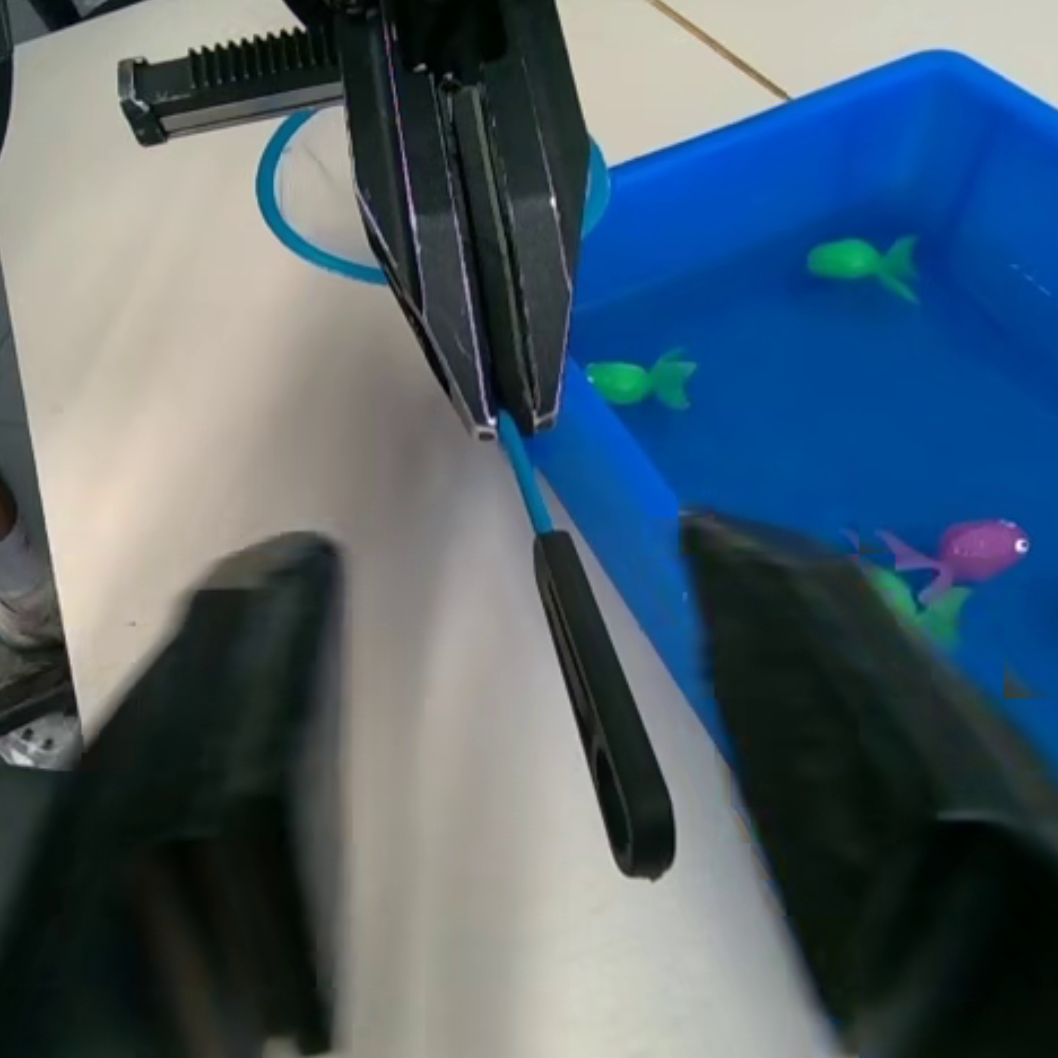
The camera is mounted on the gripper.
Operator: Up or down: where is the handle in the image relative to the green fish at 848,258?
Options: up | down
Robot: down
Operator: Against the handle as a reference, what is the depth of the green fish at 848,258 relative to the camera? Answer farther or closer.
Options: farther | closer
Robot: farther
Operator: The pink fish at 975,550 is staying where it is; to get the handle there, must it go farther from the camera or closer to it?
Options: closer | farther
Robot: farther
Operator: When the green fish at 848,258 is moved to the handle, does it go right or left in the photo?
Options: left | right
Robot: left
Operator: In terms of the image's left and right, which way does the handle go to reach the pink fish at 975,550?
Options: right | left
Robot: right
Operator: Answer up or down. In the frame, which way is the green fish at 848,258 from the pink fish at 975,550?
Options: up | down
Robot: up
